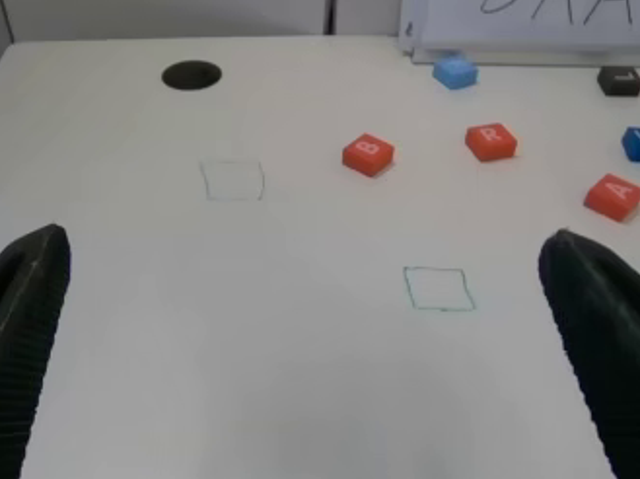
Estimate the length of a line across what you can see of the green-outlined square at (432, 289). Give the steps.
Actual size: about 4.0 cm
Endpoints: (407, 289), (467, 289)
Size in pixels = 467 - 407 = 60 px
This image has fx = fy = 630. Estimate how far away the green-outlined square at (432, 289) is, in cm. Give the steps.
Distance = focal length * actual size / size in pixels = 630 * 4.0 / 60 = 42.0 cm
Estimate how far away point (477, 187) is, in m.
0.491
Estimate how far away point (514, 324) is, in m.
0.395
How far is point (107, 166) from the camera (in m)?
0.516
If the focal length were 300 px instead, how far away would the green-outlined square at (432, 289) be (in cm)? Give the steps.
Distance = focal length * actual size / size in pixels = 300 * 4.0 / 60 = 20.0 cm
